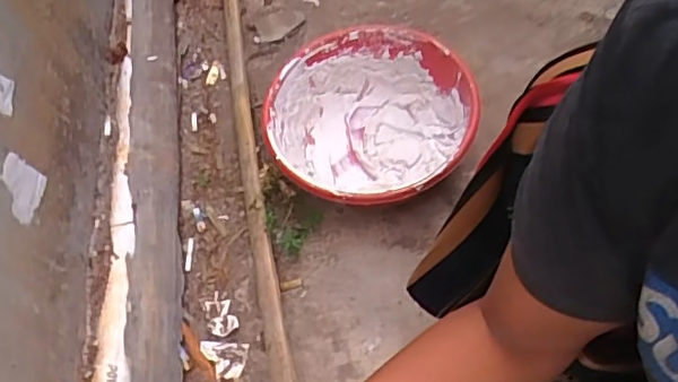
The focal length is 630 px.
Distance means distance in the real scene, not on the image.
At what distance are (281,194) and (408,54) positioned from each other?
25.7 cm

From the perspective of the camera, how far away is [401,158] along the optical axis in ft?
2.749

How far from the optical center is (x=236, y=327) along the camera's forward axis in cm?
74.6

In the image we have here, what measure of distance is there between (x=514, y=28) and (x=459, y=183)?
0.981ft

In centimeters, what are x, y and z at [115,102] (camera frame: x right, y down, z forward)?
(-31.3, -12.4, 88.7)

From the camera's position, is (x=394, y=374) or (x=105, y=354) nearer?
(x=394, y=374)

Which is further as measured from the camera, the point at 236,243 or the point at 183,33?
the point at 183,33

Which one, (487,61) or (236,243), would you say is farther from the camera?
(487,61)

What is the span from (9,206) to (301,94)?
0.392 metres

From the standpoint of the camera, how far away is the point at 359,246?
2.590ft

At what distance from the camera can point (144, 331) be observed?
70.0cm

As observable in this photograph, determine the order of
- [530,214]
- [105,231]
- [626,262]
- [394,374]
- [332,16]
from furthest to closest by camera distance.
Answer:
[332,16]
[105,231]
[394,374]
[530,214]
[626,262]

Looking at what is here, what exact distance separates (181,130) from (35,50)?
9.53 inches

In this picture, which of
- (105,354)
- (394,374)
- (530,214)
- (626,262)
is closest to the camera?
(626,262)

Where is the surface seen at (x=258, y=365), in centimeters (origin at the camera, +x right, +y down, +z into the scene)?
(-9.3, 20.1, 73.0)

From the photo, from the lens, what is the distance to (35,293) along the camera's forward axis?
0.624 m

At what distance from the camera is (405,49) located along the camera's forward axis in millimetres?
854

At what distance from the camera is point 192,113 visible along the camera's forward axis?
0.902 metres

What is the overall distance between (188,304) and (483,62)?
1.762ft

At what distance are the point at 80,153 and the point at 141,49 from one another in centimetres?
19.2

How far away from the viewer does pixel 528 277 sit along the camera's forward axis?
379mm

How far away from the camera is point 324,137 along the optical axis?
0.876 m

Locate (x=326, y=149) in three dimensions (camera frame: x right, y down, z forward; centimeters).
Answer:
(-1.8, -5.6, 86.6)
